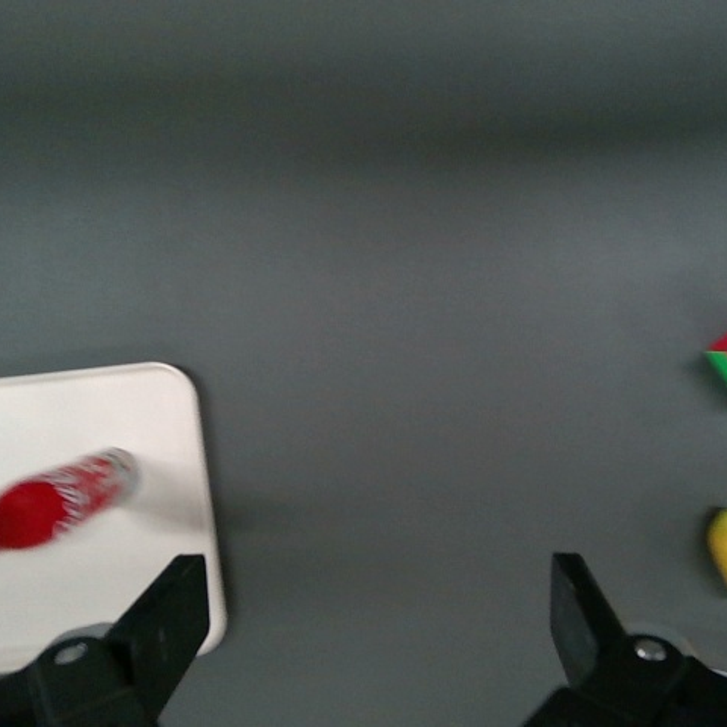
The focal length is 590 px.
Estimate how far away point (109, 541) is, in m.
0.526
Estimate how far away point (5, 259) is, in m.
0.518
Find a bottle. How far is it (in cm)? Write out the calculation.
Pixel: (47, 503)
Endpoints: (15, 482), (45, 542)
Apparent span = sqrt((45 - 15)^2 + (542 - 482)^2) = 67 px
True span ≈ 4.7 cm
Distance from the camera = focal length * true span / apparent span = 590 * 4.7 / 67 = 41.4 cm
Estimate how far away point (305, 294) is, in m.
0.516
